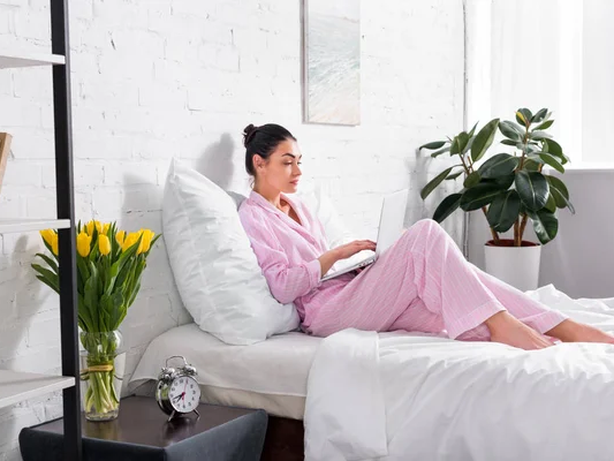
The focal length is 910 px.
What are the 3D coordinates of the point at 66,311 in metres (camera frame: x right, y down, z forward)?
(-0.54, 0.18, 2.06)

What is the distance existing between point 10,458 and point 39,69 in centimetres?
102

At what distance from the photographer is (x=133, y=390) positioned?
9.11 feet

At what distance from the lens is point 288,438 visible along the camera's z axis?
2518mm

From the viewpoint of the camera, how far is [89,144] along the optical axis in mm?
2601

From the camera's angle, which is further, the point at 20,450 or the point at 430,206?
the point at 430,206

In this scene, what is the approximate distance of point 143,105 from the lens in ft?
9.16

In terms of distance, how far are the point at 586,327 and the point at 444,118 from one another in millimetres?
2444

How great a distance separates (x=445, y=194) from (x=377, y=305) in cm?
229

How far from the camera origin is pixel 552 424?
217cm

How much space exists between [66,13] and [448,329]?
1397 mm

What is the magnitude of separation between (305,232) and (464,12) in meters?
2.47

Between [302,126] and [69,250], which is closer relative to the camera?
[69,250]

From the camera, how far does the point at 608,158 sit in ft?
15.6

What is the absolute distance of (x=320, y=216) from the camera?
3.47m

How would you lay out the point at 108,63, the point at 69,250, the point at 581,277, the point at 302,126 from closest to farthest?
the point at 69,250 → the point at 108,63 → the point at 302,126 → the point at 581,277

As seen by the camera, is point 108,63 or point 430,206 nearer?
point 108,63

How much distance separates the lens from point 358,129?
4.10 metres

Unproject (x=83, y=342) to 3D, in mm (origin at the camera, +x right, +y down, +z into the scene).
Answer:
(-580, 291, 2371)

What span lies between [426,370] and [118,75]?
4.05 ft

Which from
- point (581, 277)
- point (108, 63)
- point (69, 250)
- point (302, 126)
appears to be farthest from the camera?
point (581, 277)

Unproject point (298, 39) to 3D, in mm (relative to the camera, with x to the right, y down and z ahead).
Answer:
(-32, -754, 3615)

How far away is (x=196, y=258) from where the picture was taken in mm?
2812
